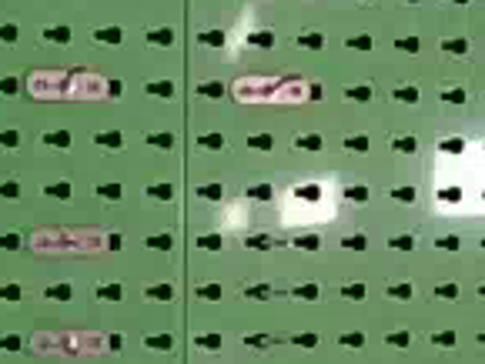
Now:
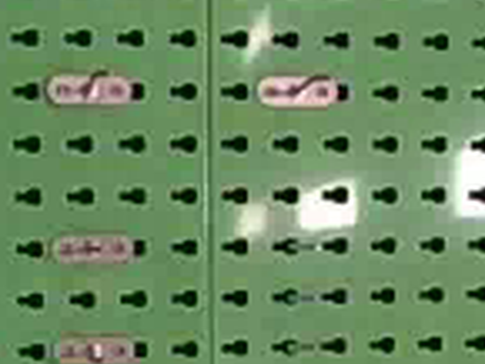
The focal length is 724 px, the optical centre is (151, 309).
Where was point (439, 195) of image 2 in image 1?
[409, 194]
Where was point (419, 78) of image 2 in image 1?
[391, 79]
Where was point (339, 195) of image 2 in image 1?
[311, 192]
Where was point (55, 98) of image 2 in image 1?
[33, 93]
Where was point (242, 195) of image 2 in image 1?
[216, 191]
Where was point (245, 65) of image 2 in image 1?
[221, 63]
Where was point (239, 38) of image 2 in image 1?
[215, 37]
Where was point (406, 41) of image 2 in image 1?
[378, 43]
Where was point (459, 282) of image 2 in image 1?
[427, 279]
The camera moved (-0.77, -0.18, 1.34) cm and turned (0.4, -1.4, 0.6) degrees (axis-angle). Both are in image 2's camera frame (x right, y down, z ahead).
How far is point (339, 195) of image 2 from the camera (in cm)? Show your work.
Match in image 1: (311, 192)
Lens distortion: small
Corrected for the turn = (311, 192) rotated by (-0.4, 1.4, -0.6) degrees = (328, 195)
Shift in x = 328 - 339 = -11 px
Pixels from centre = 328 - 151 = 177 px
Depth = (focal length · move right - pixels from centre · move ahead) / shift = (724 · (-0.77) - 177 · 1.34) / (-11) = (-557.48 - 237.18) / (-11) = -794.66 / (-11) = 72.2 cm
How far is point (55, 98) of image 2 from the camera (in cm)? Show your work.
Match in image 1: (33, 93)
Lens distortion: small
Corrected for the turn = (33, 93) rotated by (-0.4, 1.4, -0.6) degrees = (49, 100)
Shift in x = 49 - 55 = -6 px, too small to triangulate
Depth by eye ≈ 67.8 cm
